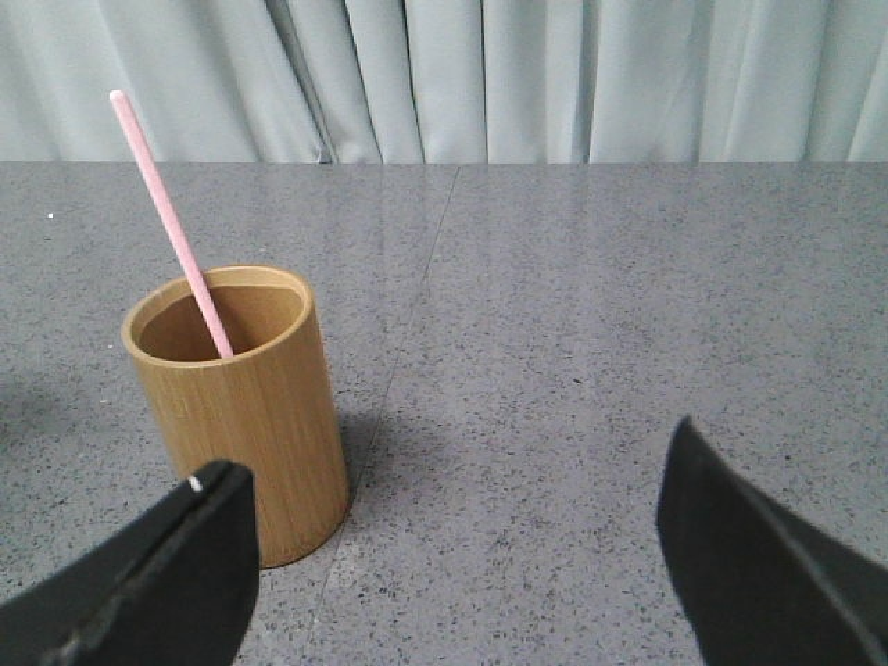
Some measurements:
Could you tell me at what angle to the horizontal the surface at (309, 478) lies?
Roughly 90 degrees.
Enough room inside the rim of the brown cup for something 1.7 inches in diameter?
Yes.
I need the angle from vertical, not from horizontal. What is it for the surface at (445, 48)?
Roughly 2 degrees.
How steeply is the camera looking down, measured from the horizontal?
Roughly 36 degrees.
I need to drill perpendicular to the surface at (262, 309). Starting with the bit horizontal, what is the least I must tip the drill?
Roughly 7 degrees.
